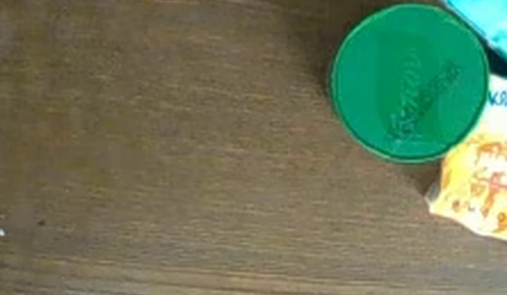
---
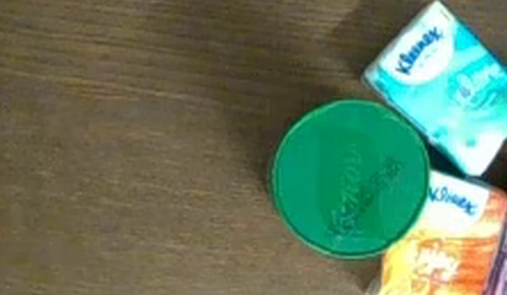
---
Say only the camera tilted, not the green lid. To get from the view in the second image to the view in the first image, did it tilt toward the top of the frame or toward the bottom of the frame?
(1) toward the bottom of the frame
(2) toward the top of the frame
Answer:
(1) toward the bottom of the frame
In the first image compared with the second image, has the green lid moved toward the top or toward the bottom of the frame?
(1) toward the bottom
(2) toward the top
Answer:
(2) toward the top
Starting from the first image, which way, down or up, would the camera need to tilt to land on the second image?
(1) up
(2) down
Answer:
(1) up
